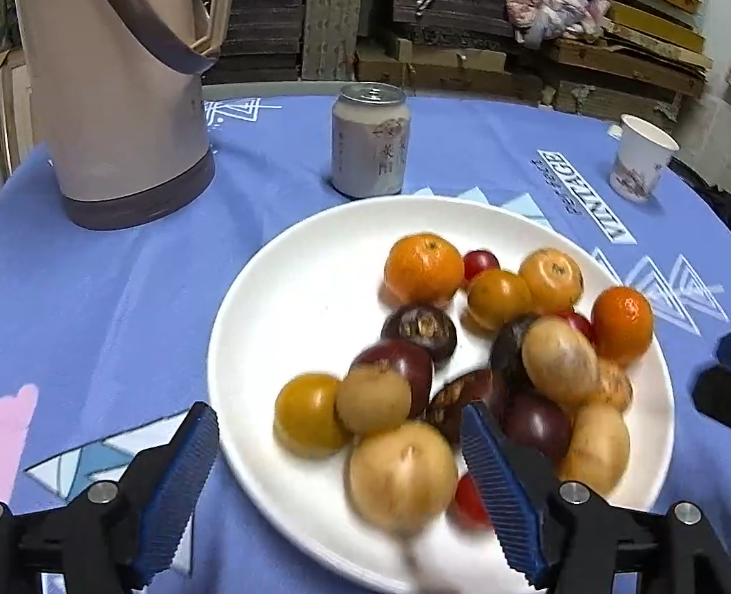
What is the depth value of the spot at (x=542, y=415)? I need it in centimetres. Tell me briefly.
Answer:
From the lens, the spot at (x=542, y=415) is about 17.0 centimetres away.
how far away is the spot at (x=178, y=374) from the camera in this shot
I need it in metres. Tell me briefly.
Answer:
The spot at (x=178, y=374) lies at roughly 0.221 metres from the camera.
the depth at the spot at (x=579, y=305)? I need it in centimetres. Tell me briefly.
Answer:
The camera is separated from the spot at (x=579, y=305) by 26.2 centimetres.
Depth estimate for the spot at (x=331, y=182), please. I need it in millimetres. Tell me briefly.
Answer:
The distance from the camera to the spot at (x=331, y=182) is 370 millimetres.
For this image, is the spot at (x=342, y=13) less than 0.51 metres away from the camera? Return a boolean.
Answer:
false
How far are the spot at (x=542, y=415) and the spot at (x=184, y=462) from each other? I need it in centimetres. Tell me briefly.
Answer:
The spot at (x=184, y=462) lies at a distance from the spot at (x=542, y=415) of about 14.6 centimetres.
